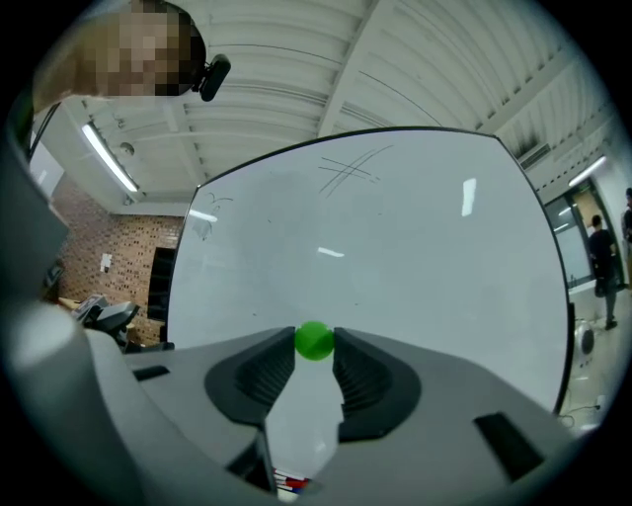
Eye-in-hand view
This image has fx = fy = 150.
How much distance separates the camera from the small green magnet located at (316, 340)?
9.7 cm
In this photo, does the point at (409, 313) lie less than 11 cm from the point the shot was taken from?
no
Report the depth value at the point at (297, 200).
33.2 cm
